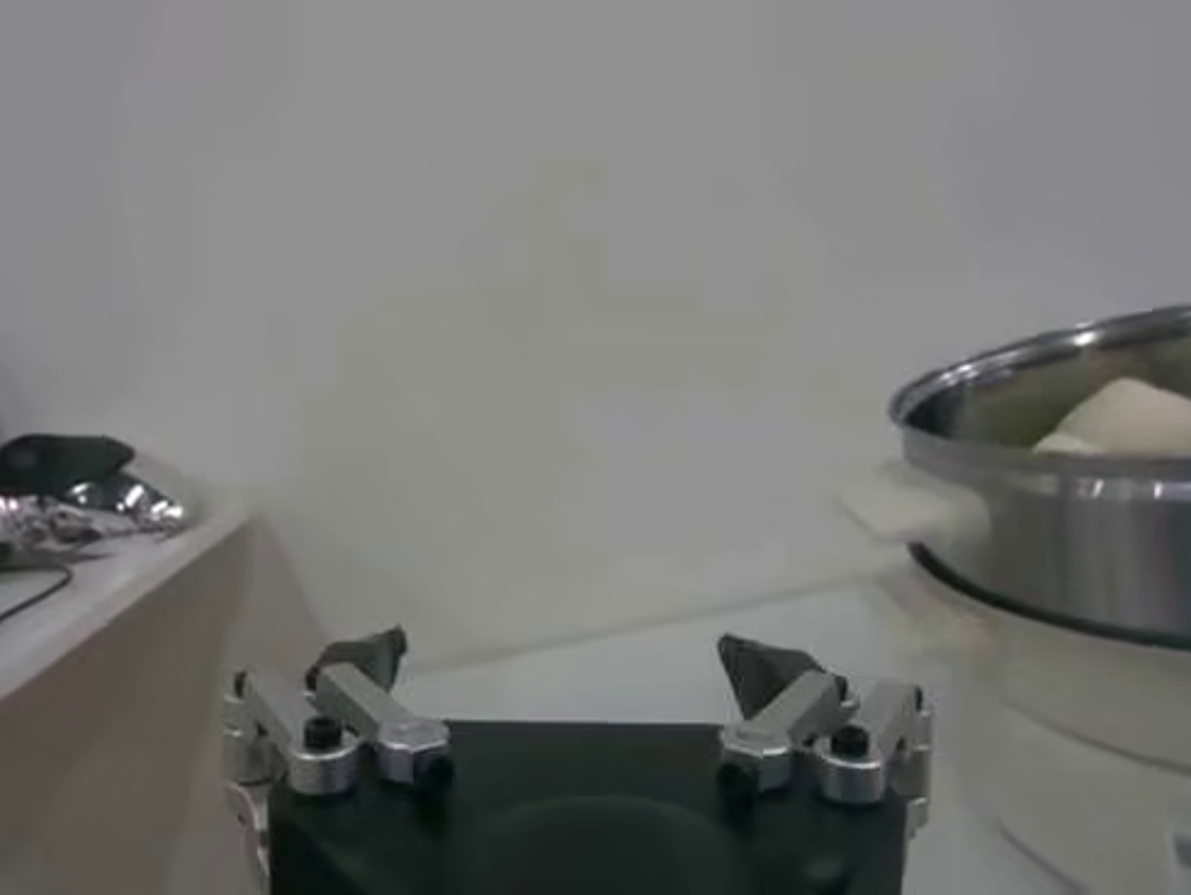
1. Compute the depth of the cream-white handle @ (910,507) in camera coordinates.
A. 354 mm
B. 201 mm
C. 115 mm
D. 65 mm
A
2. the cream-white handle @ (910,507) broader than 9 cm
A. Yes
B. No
B
